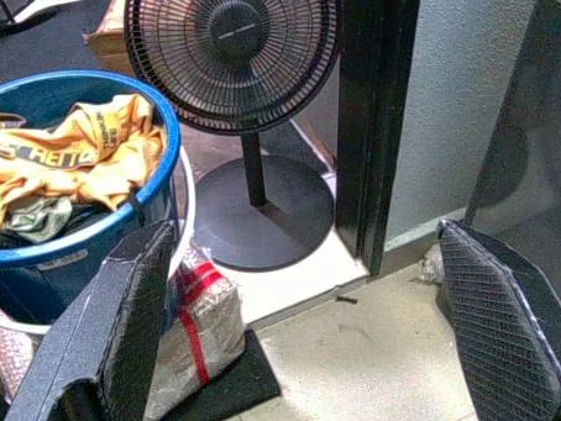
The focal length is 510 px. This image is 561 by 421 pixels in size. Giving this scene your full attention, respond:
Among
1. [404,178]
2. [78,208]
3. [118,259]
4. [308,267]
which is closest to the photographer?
[118,259]

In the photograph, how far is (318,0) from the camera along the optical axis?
28.66 inches

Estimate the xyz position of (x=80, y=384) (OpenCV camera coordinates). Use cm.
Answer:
(-2.7, 2.4, 6.8)

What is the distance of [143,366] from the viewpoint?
0.296 ft

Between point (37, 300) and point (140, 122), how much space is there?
0.215m

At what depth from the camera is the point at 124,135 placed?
0.543 meters

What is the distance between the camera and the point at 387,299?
966mm

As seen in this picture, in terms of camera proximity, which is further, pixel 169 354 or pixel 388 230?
pixel 388 230

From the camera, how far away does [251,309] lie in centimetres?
92.1

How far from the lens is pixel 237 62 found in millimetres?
748

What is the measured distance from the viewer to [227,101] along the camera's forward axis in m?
0.775

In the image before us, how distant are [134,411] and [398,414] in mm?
837

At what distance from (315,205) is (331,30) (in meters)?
0.403

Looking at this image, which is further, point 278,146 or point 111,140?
point 278,146

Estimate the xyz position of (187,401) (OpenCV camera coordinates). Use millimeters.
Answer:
(-152, 309, 827)

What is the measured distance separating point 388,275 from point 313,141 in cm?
36.2

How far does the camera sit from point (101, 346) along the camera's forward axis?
0.237 ft

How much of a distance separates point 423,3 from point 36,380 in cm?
64.1

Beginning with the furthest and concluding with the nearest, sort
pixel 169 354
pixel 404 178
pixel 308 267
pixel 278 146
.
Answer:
pixel 278 146 → pixel 308 267 → pixel 404 178 → pixel 169 354

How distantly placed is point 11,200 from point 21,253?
11.0 cm

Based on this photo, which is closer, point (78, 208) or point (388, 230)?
point (78, 208)

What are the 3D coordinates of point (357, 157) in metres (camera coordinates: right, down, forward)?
(0.122, -0.085, 0.809)

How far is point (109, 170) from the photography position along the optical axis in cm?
51.9
